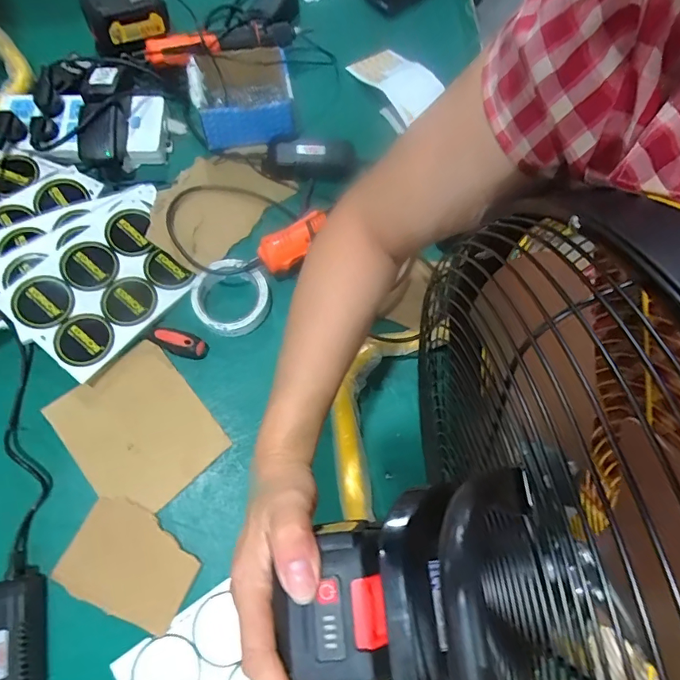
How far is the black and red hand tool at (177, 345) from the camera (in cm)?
56.8
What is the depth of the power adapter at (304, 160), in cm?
64.9
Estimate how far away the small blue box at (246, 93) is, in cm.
65.4
